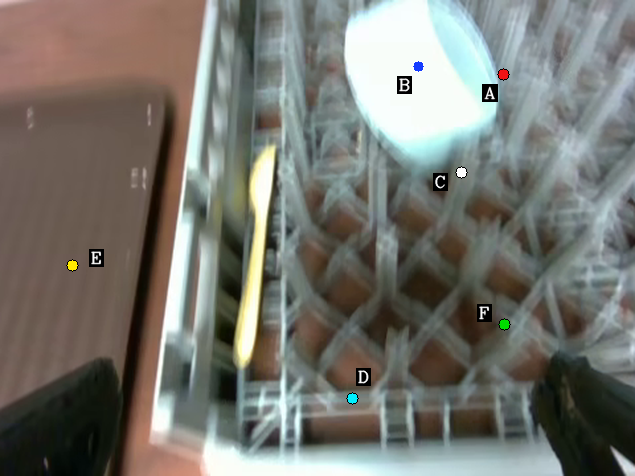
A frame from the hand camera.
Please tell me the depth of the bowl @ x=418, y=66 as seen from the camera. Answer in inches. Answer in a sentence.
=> I'd say 10 in.
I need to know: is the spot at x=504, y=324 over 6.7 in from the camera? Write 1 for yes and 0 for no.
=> 1
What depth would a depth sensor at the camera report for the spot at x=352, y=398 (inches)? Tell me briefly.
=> Roughly 11 in from the viewpoint.
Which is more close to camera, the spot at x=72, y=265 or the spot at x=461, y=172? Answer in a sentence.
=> The spot at x=461, y=172 is nearer.
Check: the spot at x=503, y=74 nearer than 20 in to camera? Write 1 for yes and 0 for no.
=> 1
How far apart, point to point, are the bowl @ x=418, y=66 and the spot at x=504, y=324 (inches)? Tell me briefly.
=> Around 7 in.
